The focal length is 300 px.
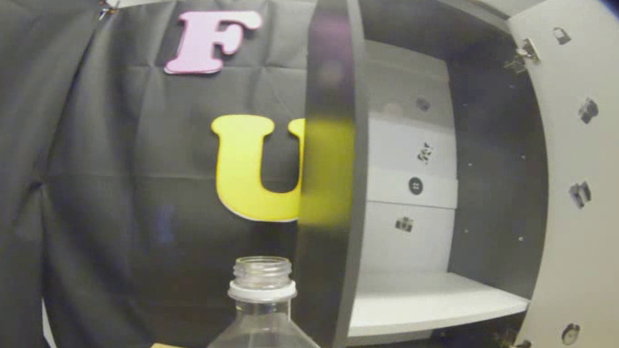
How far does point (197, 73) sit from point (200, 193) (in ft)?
1.402

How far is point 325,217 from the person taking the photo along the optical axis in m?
0.390

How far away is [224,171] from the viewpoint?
737 mm

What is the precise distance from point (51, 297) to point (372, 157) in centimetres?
100.7

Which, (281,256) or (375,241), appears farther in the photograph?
(281,256)

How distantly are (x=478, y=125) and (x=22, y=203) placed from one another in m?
1.174

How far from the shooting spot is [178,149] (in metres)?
0.730

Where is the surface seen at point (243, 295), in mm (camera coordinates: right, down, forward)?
(-27, 58, 110)

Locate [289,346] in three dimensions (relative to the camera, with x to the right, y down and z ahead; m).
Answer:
(-0.006, 0.086, 0.107)

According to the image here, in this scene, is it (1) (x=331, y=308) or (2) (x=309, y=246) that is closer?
(1) (x=331, y=308)

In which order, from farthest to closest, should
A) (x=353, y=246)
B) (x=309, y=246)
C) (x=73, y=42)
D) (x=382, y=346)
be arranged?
(x=73, y=42), (x=382, y=346), (x=309, y=246), (x=353, y=246)

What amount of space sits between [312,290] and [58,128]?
0.888 m

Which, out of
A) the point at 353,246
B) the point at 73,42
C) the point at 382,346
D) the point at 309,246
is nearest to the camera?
the point at 353,246

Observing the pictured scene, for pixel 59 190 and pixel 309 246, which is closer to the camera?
pixel 309 246

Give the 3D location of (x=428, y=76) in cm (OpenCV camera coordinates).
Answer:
(32.6, -30.5, 69.9)

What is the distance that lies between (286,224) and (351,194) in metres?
0.476

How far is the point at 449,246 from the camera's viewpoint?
2.104 ft

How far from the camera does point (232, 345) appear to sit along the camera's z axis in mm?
104

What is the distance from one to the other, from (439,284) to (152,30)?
1197mm

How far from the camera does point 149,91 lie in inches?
29.52

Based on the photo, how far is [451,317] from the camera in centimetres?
32.2

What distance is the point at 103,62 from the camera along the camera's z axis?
72.4 cm

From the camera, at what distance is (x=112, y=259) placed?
24.70 inches
